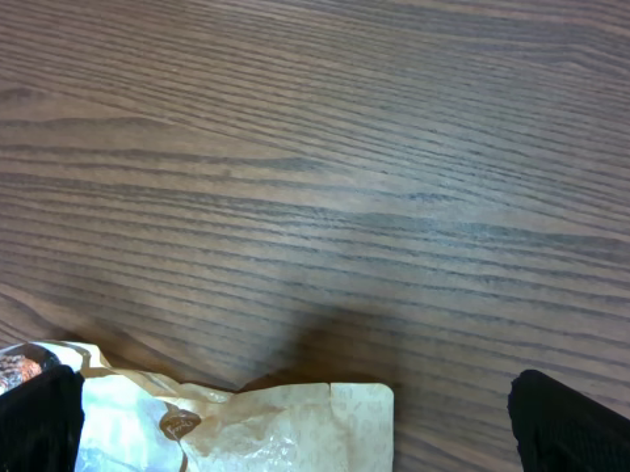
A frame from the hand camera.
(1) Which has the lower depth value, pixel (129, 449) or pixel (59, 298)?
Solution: pixel (129, 449)
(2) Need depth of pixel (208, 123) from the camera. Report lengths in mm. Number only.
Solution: 240
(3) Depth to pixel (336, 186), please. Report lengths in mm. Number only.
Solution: 228
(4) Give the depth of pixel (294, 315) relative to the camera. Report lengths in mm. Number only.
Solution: 227
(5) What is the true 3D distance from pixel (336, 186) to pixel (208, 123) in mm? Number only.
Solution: 82
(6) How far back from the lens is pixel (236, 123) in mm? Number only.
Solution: 238
